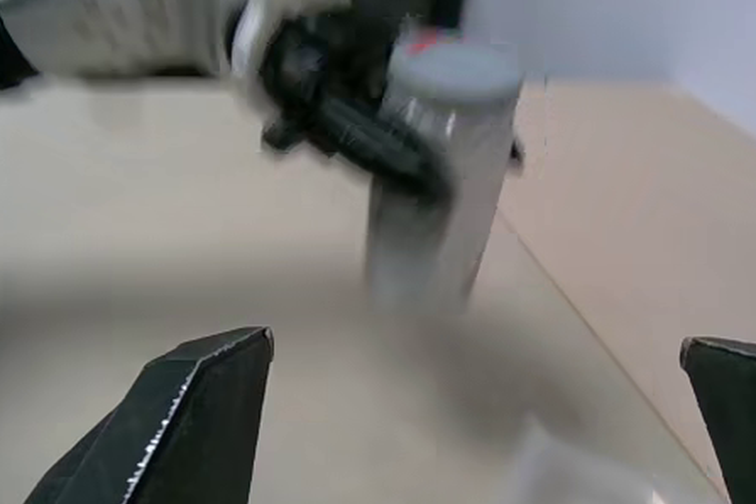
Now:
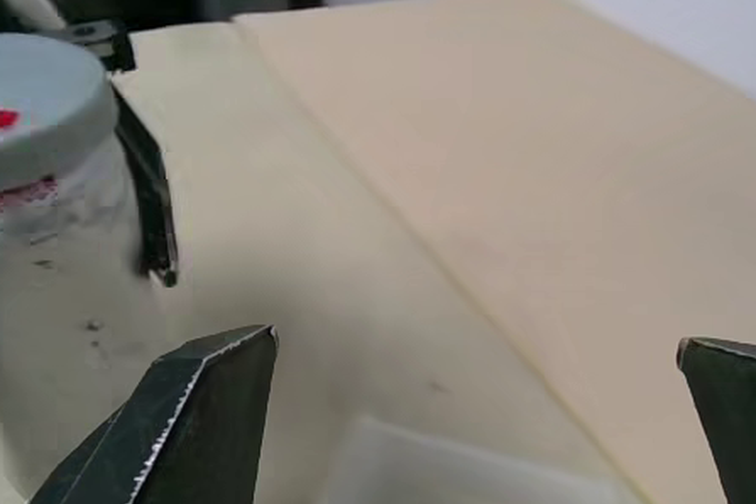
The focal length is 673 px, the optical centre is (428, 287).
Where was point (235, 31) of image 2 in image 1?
hidden
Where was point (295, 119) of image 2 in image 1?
hidden
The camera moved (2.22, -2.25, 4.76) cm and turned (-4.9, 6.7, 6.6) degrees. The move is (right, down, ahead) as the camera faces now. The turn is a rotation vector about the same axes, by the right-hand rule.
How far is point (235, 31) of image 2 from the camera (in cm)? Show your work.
Same point in image 1: hidden, so can't triangulate
Estimated depth ≈ 63.1 cm
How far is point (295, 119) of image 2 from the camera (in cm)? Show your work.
Same point in image 1: hidden, so can't triangulate
Estimated depth ≈ 50.9 cm
